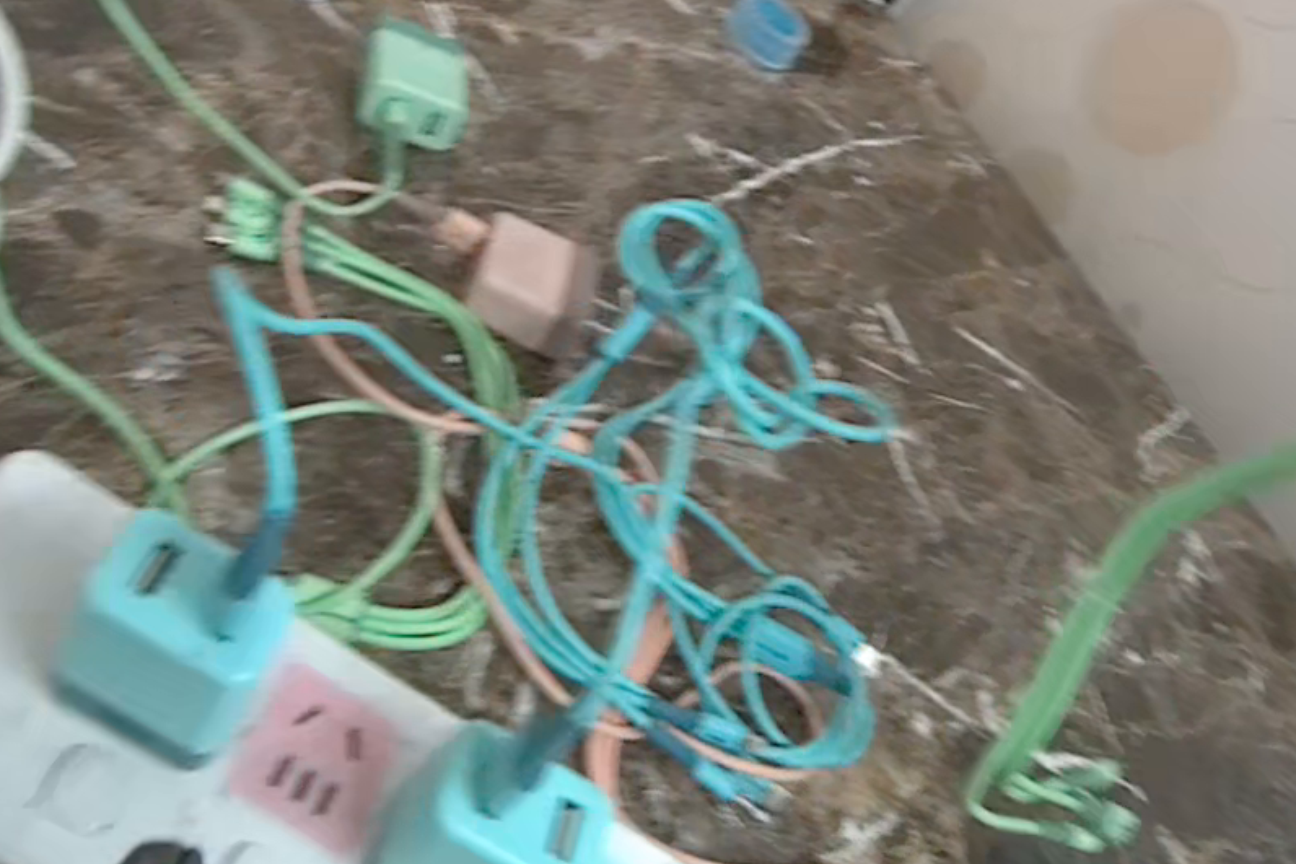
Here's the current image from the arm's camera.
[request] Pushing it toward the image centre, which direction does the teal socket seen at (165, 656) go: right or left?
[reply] right
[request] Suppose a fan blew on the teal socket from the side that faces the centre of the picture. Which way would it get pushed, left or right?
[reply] left
